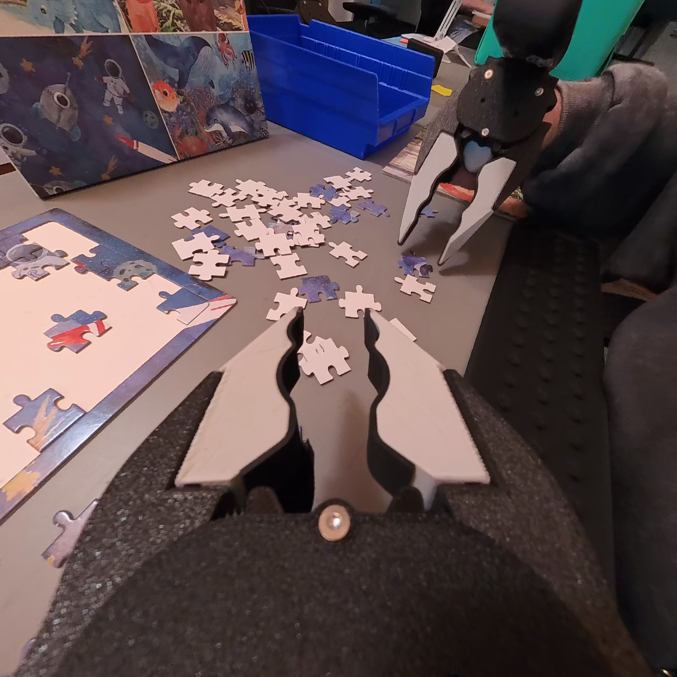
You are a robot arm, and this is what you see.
Does the camera see point (438, 278) from a shorter distance than point (570, 343)? Reply YES or NO.
Answer: NO
How far off is point (420, 184) from point (162, 449), in centimeters? Number only.
Answer: 29.8
i need the depth for point (314, 163)
[centimeters] Number only.
Answer: 40.9
How much farther into the scene does point (31, 209) lie than point (162, 449), in centimeters? Number only.
Answer: 20.5
Compare point (675, 485) with point (420, 184): which one is closer to the camera?
Answer: point (675, 485)
Report the point-to-point distance between point (438, 278) and point (570, 343). [centimeters] Number only.
Answer: 12.7
